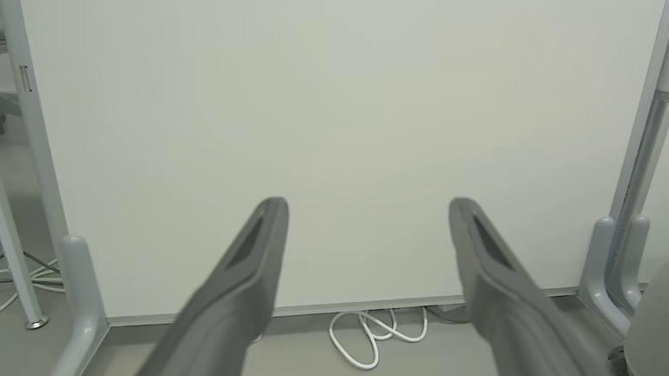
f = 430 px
Looking at this photo, is the point at <570, 297> farther from the camera than the point at <23, 4>?
Answer: yep
camera to the point at <135, 200> distance pls
A rough figure will do.
Answer: approx. 71cm
How much is the distance from the point at <570, 297> to the point at <23, 4>? A rough figure will do.
Answer: approx. 112cm
What's the z-distance of the point at <15, 365> from the camera? A rough figure will do.
Answer: approx. 80cm
Depth of the point at <145, 325> from the viewer? A rough figure will do.
Answer: approx. 89cm
